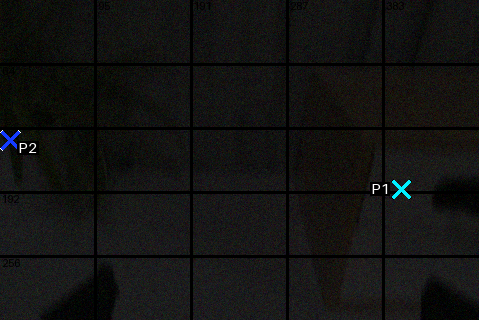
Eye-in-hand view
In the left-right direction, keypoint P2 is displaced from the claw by 0.257 metres left.
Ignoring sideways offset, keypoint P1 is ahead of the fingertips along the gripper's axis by 0.217 metres.
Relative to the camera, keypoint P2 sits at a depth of 0.431 metres.
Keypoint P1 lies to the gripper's right.
